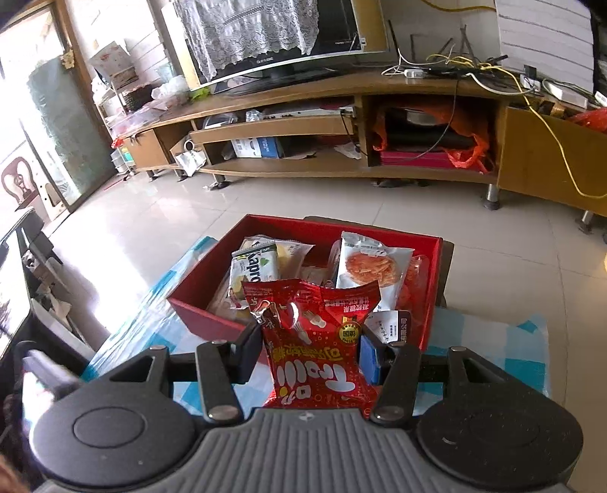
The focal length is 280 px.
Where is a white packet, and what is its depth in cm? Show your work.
Pixel: (365, 261)
Edges: (339, 265), (403, 282)
Size in the image = sqrt((403 - 339)**2 + (282 - 265)**2) = 66 px
True size ~ 6.4 cm
Depth = focal length * true size / size in the image = 280 * 6.4 / 66 = 27.2 cm
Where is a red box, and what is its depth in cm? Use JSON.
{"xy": [194, 291], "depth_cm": 34.2}
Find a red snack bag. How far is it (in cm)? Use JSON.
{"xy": [313, 324], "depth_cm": 13.2}
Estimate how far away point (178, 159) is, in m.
1.185
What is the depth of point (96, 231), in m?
1.410
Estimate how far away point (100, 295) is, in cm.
93.7
